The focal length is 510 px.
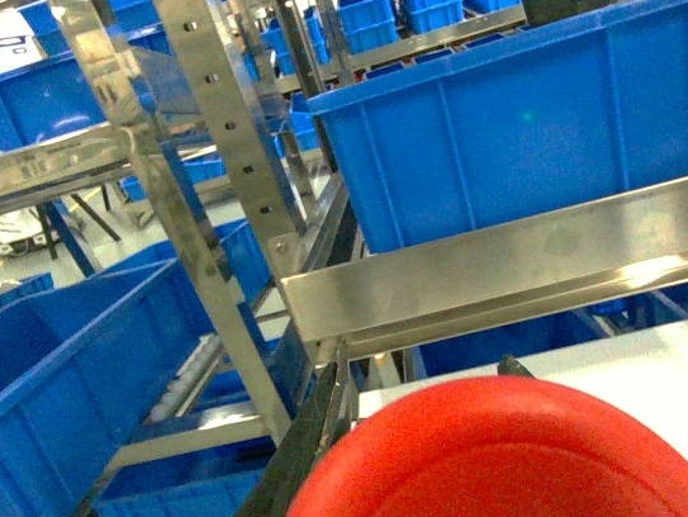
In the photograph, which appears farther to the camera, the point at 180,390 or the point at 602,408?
the point at 180,390

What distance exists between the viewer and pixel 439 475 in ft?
0.235

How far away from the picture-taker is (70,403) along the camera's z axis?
623mm

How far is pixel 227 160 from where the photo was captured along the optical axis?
543 millimetres

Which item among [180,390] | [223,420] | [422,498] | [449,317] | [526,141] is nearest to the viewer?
[422,498]

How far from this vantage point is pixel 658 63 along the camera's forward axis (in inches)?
15.16

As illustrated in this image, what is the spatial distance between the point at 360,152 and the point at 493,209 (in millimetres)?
126

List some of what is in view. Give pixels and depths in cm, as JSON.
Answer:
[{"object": "red button", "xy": [518, 473], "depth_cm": 7.0}]

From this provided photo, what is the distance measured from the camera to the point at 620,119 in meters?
0.398

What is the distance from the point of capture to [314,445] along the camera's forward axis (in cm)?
8.8

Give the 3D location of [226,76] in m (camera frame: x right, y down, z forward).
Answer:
(-0.114, -0.177, 0.508)

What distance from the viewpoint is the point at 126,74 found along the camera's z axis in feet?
1.640

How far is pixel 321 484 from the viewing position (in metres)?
0.070

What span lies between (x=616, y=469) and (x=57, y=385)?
66.6 cm

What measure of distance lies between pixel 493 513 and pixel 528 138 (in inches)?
15.44

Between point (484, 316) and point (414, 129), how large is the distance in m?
0.188

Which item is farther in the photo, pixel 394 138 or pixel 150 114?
pixel 150 114

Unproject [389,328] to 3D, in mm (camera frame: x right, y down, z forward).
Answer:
(46, 71, 511)
